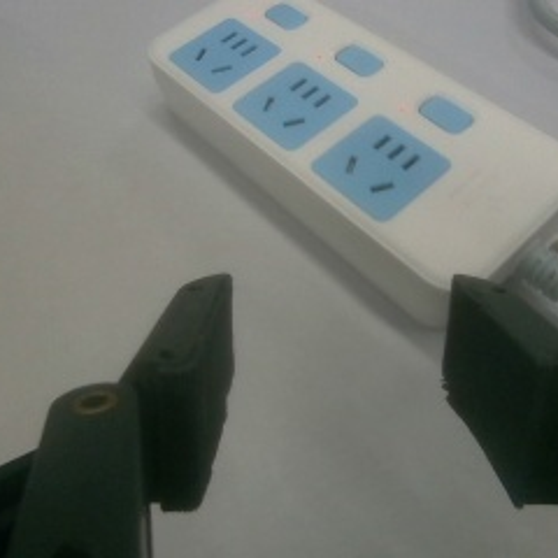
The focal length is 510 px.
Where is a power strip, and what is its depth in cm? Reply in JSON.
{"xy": [361, 145], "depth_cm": 17.0}
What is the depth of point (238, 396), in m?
0.16
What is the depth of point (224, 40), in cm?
20.3
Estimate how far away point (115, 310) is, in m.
0.18
